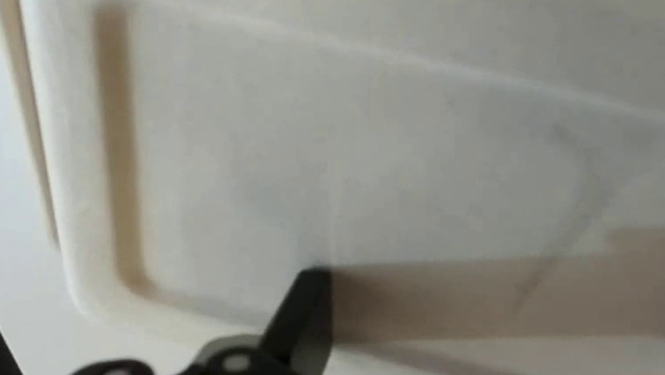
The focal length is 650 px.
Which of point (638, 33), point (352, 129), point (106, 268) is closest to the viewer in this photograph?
point (638, 33)

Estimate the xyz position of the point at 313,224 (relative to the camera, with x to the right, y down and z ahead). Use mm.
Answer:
(-4, 9, 149)

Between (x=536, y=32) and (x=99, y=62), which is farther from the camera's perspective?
(x=99, y=62)

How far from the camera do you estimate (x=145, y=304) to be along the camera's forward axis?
0.176 m

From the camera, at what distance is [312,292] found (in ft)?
0.458

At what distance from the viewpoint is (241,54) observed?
5.09 inches

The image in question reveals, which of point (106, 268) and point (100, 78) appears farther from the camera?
point (106, 268)

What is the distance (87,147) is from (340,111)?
60 millimetres

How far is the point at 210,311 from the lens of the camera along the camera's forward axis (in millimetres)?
173

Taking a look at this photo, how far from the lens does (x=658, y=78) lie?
0.114 metres

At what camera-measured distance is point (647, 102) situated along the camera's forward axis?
0.384 ft

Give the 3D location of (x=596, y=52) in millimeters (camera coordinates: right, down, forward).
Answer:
(47, -24, 114)

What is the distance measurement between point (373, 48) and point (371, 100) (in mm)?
11

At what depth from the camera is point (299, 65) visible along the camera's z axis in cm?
12.8

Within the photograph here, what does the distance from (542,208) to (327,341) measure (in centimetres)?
5.8

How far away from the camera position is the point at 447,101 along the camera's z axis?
125 mm

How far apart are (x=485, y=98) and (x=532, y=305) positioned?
2.14 inches

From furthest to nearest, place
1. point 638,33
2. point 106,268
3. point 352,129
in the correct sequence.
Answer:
point 106,268 → point 352,129 → point 638,33

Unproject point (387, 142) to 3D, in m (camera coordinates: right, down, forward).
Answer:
(0.012, -0.009, 0.133)

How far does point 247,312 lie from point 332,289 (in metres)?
0.026

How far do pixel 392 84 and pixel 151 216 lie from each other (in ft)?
0.227

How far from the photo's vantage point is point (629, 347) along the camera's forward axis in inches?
5.87

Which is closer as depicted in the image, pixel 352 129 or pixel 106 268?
pixel 352 129
